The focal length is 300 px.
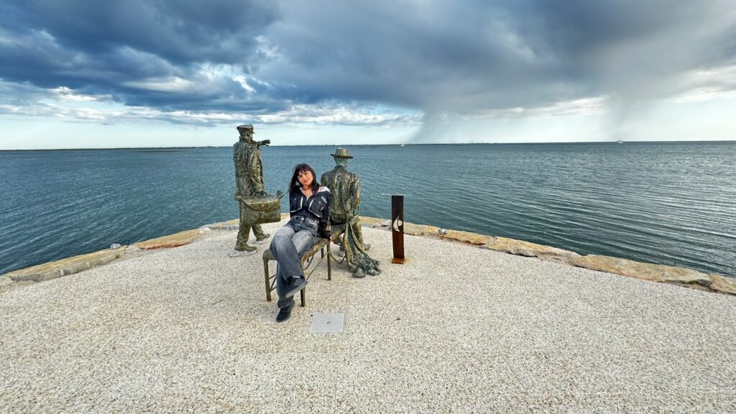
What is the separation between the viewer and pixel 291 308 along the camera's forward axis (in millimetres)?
5141

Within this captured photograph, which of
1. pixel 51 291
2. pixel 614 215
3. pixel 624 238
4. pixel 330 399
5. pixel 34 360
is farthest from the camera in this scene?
pixel 614 215

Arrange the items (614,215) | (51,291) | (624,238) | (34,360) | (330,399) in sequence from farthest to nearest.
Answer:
(614,215), (624,238), (51,291), (34,360), (330,399)

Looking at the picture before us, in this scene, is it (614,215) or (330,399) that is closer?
(330,399)

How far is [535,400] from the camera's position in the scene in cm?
344

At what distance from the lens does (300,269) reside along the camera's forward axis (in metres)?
4.93

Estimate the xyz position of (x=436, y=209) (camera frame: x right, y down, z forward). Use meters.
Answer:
(5.16, 0.19, 22.62)

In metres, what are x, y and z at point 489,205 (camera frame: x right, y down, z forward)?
(9.30, -0.08, 23.09)

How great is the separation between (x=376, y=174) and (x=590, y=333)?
4471cm

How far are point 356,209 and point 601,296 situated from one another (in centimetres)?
528

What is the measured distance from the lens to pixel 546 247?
884 centimetres

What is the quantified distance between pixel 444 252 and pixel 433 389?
509 centimetres

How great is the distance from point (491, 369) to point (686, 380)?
2.38 m

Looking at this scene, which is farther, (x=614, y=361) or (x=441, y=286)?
(x=441, y=286)

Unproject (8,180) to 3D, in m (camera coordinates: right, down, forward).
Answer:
(-50.81, -3.71, 42.50)

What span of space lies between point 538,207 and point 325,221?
20.8 m

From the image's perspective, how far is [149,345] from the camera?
14.4 ft

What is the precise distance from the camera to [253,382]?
12.1 ft

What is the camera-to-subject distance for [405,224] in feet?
38.7

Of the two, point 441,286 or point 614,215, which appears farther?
point 614,215

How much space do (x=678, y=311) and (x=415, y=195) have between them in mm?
23000

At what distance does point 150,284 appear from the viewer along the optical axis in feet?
21.0

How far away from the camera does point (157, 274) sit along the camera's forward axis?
6.97 metres
